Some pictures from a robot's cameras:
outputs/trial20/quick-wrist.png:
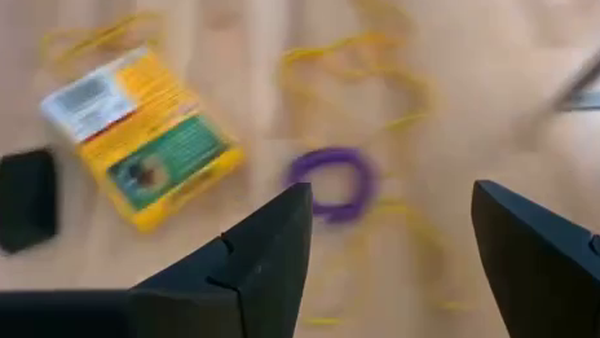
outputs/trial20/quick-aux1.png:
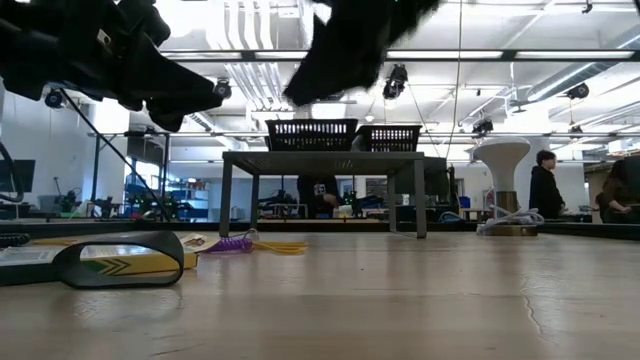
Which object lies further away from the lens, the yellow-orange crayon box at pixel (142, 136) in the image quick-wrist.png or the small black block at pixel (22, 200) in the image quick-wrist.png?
The yellow-orange crayon box

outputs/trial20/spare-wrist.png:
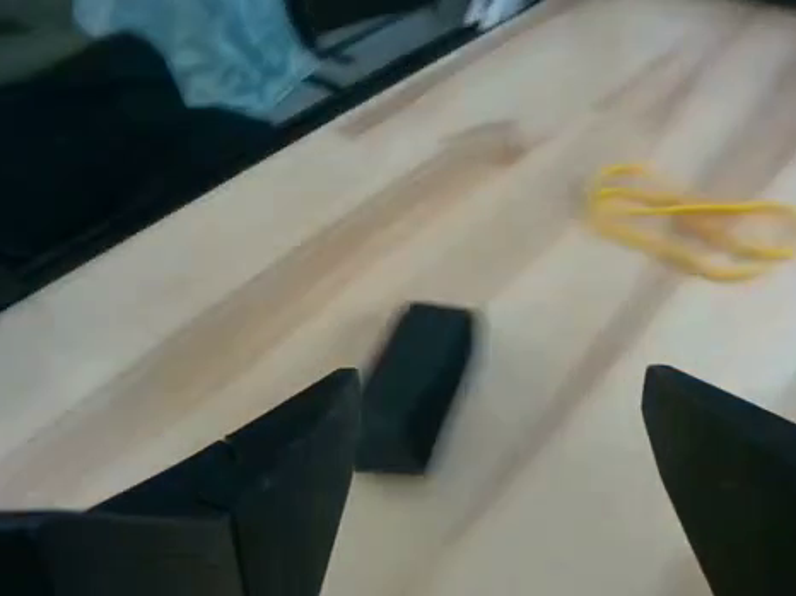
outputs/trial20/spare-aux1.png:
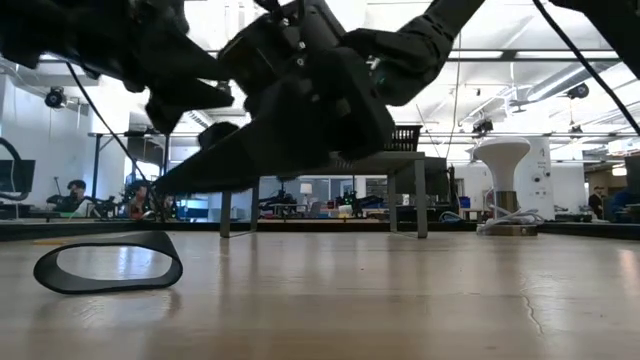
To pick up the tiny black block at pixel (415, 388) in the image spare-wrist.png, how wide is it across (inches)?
0.9 inches

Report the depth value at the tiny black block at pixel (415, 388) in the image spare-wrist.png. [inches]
5.7 inches

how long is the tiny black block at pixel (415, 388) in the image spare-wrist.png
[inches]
2.0 inches

